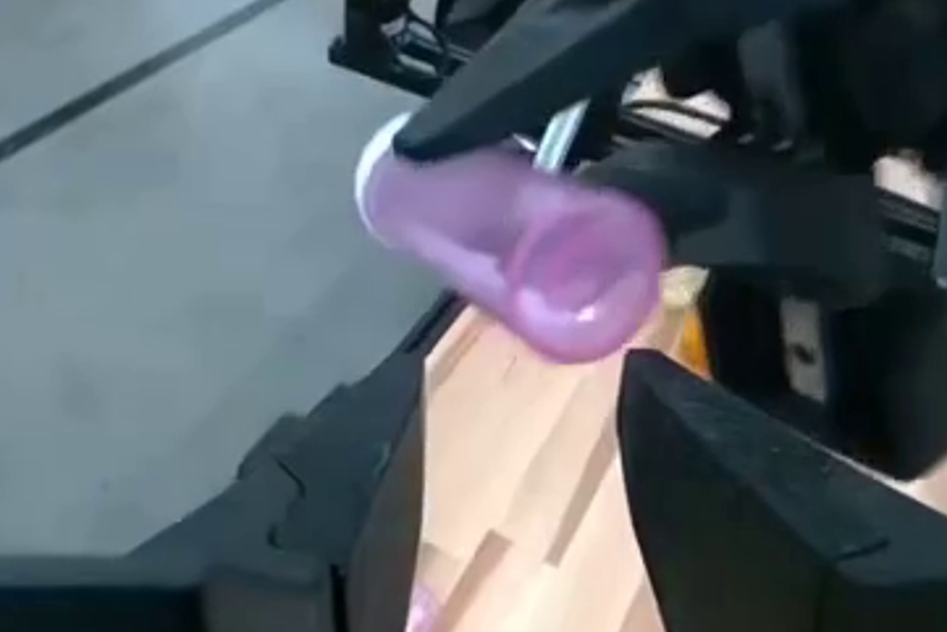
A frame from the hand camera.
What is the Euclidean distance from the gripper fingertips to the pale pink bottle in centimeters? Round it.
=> approx. 2 cm
